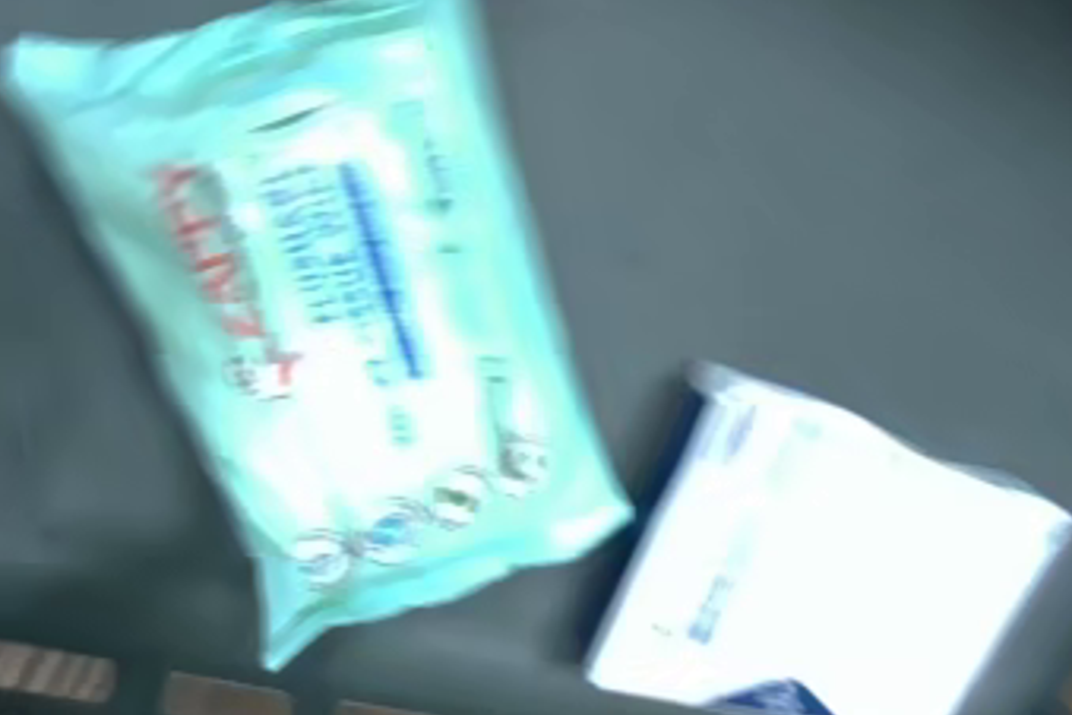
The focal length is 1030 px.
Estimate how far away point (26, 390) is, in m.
0.201
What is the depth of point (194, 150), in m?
0.178
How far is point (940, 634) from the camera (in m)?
0.258
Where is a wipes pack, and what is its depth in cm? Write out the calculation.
Location: (270, 143)
Opposite edges: (233, 17), (414, 606)
Span in pixels = √((414 − 233)² + (606 − 17)²) = 616 px
True span ≈ 11.7 cm
Depth = focal length × true span ÷ span in pixels = 1030 × 11.7 ÷ 616 = 19.6 cm
